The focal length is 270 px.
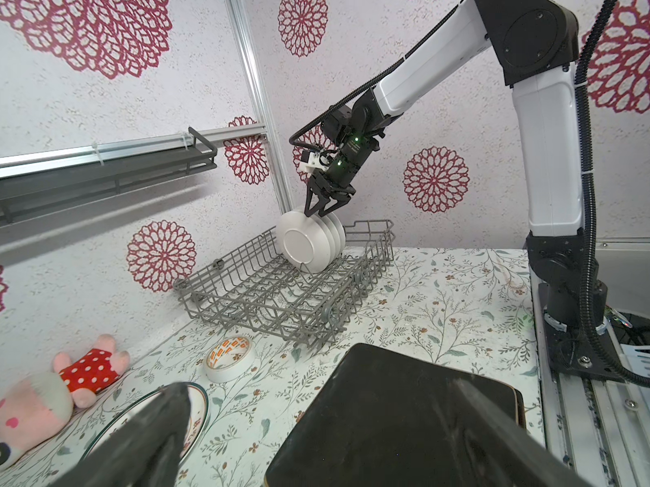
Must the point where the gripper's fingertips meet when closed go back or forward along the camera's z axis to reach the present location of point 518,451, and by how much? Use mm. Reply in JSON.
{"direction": "back", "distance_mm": 30}

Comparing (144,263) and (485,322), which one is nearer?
(485,322)

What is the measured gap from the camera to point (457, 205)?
742 mm

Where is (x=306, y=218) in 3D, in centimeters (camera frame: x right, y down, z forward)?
(-5.2, -6.1, 71.8)

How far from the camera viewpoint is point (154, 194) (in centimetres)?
67.6

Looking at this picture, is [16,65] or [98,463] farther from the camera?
[16,65]

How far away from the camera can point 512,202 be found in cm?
67.4

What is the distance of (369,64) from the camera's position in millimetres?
717

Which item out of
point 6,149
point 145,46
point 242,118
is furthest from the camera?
point 242,118

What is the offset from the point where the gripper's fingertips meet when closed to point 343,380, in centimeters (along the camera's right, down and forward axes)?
(2.5, 11.9, 26.8)

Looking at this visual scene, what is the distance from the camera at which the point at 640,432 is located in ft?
0.944

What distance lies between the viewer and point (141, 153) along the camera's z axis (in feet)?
2.009

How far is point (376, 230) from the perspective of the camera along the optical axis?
89.4 centimetres

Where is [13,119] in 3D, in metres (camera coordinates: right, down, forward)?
(-0.554, -0.208, 0.476)

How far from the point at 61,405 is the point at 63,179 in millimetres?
367

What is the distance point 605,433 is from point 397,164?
638mm

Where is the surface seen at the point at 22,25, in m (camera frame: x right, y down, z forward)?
(-0.544, -0.370, 0.480)

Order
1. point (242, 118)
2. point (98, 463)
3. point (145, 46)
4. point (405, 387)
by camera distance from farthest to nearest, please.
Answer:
1. point (242, 118)
2. point (145, 46)
3. point (405, 387)
4. point (98, 463)

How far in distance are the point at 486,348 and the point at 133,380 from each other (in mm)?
654

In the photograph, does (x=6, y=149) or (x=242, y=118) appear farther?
(x=242, y=118)

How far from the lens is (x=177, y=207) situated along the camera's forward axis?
2.376 ft

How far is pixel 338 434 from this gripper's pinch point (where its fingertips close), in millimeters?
253

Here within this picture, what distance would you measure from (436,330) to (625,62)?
549 millimetres

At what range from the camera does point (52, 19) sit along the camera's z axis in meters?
0.512

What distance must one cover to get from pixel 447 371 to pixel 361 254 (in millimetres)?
501

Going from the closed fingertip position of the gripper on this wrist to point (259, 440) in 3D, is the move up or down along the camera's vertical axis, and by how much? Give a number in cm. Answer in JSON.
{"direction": "down", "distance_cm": 20.3}

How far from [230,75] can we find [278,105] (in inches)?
6.41
